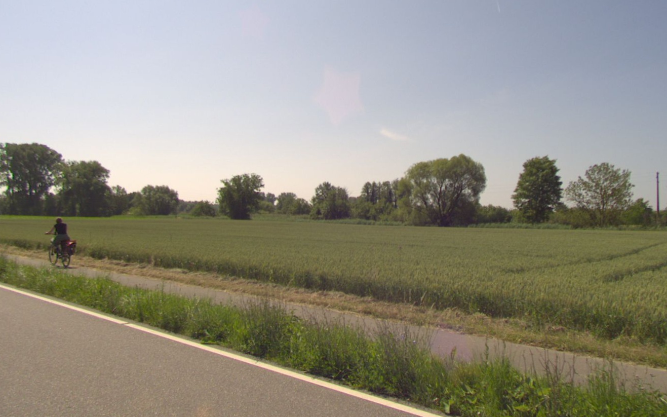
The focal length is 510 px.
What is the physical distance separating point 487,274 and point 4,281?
1113 centimetres

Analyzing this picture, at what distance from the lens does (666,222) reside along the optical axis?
7919cm

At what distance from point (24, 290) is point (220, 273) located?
525 centimetres

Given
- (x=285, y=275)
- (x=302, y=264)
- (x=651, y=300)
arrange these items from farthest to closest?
(x=302, y=264) → (x=285, y=275) → (x=651, y=300)

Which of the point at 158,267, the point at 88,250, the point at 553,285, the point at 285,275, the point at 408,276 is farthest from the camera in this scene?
the point at 88,250

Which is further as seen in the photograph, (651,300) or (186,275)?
(186,275)

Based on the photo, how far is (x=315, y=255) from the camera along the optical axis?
18.8m

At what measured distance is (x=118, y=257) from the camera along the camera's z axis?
18.8 metres

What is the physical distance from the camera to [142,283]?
1366 cm

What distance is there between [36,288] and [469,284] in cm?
860

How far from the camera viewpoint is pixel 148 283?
13629mm

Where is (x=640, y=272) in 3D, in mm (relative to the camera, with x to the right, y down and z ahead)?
(9567, 1926, 15759)

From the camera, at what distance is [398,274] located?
11769 millimetres

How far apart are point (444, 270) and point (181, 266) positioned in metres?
8.37

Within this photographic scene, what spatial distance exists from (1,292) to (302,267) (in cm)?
671

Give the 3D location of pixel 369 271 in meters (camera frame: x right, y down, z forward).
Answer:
(0.90, 1.51, 12.55)

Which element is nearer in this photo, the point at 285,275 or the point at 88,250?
the point at 285,275

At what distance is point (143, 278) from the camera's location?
14.7 metres

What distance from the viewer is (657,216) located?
7918cm

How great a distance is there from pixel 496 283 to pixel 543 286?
1.77m

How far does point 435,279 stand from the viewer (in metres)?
10.9

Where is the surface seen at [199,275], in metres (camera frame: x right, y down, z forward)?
(-3.81, 1.84, 14.36)

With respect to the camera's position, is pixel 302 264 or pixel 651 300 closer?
pixel 651 300
